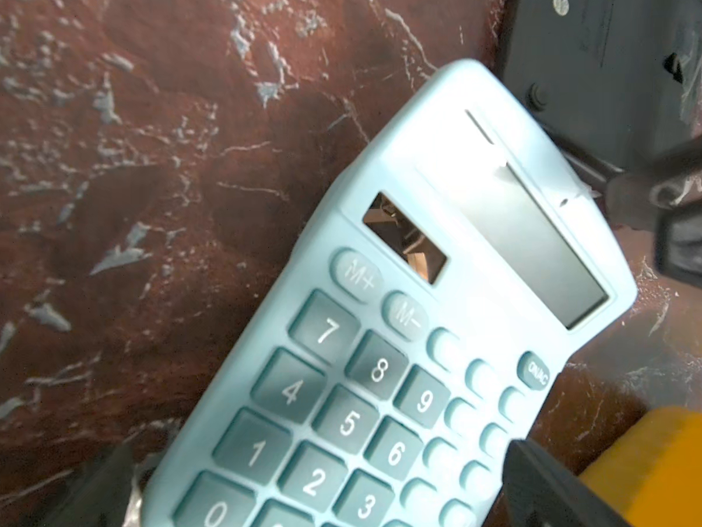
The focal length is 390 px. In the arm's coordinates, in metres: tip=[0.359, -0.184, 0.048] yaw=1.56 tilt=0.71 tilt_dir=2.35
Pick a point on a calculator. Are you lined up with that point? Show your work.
Calculator: pixel (326, 476)
Going straight down, the gripper lands at: (294, 437)
Error right in the image ≈ 0.011 m
Error up in the image ≈ -0.013 m
Image right, in the arm's axes = (cos(yaw), sin(yaw)) = (cos(1.56), sin(1.56)) = (0.011, 1.000)
Image up, in the arm's axes = (-sin(yaw), cos(yaw)) = (-1.000, 0.011)
Move = error right × image right + error up × image up = 0.011 × (0.011, 1.000) + (-0.013) × (-1.000, 0.011) = (0.013, 0.011) m
Goal = tip + move = (0.359, -0.184) + (0.013, 0.011) = (0.372, -0.173) m
Distance to move = √(0.013² + 0.011²) = 0.017 m
Lined up (within 0.02 m)? 0.017 < 0.02, so yes
